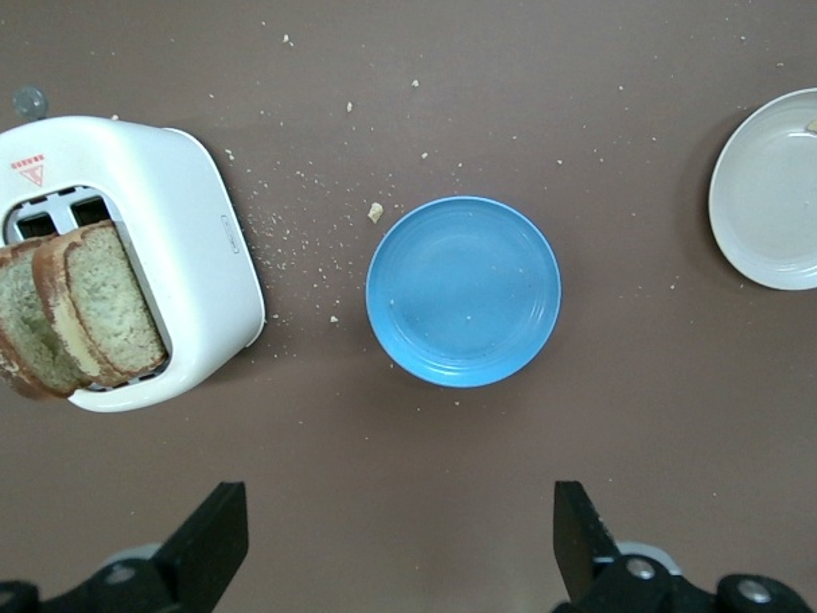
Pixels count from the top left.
Look at the toaster: is the blue plate at (465, 288) to its left or its right in the photo?
Right
Relative to where the toaster is, is the blue plate at (465, 288) closer to the lens or farther from it?
Farther
Which way does the blue plate at (465, 288) have to go in the picture to reach the toaster? Up or down?
Up
